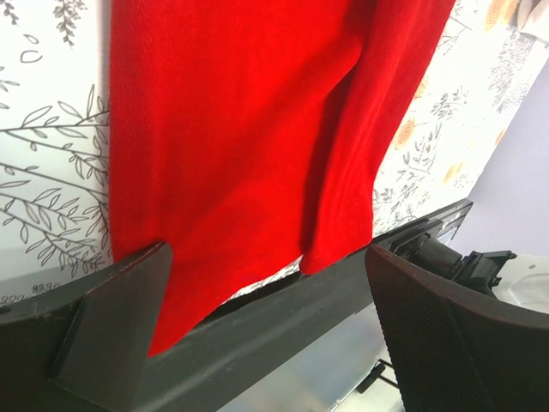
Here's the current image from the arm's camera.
The red hem at pixel (225, 294) lies at a distance from the spot at (129, 216) of about nine centimetres.
Comparing how far the red hem at pixel (225, 294) and the spot at (50, 157) are from the camera, the nearer is the spot at (50, 157).
In this image, the depth of the spot at (129, 216) is roughly thirteen centimetres.
Of the spot at (271, 305) and the spot at (55, 390), the one farther from the camera is the spot at (271, 305).
Along the camera's viewing axis, the spot at (60, 78) is nine centimetres out.
Seen from the camera, the spot at (101, 279) lies at a depth of ten centimetres.
The spot at (473, 103) appears at a camera distance of thirty-eight centimetres.
